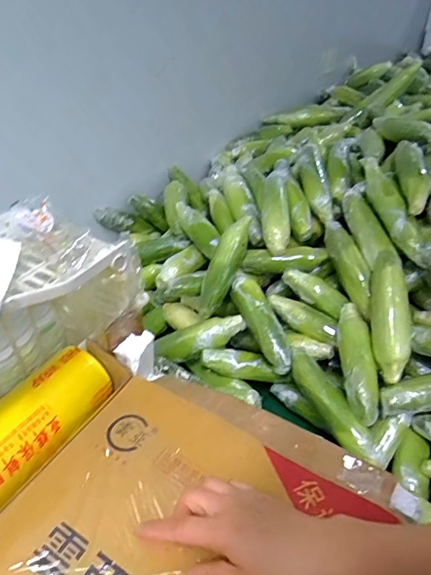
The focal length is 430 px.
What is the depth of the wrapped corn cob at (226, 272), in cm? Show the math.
Edges: (247, 216), (203, 319)
Real size ≈ 21.9 cm
Apparent size = √((247 − 203)² + (319 − 216)²) = 112 px
Depth = focal length × real size ÷ apparent size = 430 × 21.9 ÷ 112 = 84.1 cm
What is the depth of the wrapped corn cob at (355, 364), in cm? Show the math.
Edges: (348, 302), (369, 426)
Real size ≈ 21.1 cm
Apparent size = √((369 − 348)² + (426 − 302)²) = 126 px
Depth = focal length × real size ÷ apparent size = 430 × 21.1 ÷ 126 = 72.0 cm
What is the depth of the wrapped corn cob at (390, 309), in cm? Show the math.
Edges: (390, 250), (389, 385)
Real size ≈ 22.4 cm
Apparent size = √((390 − 389)² + (385 − 250)²) = 135 px
Depth = focal length × real size ÷ apparent size = 430 × 22.4 ÷ 135 = 71.3 cm
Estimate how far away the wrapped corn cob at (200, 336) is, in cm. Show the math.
Edges: (155, 355), (244, 322)
Real size ≈ 18.0 cm
Apparent size = √((244 − 155)² + (355 − 322)²) = 95 px
Depth = focal length × real size ÷ apparent size = 430 × 18.0 ÷ 95 = 81.5 cm
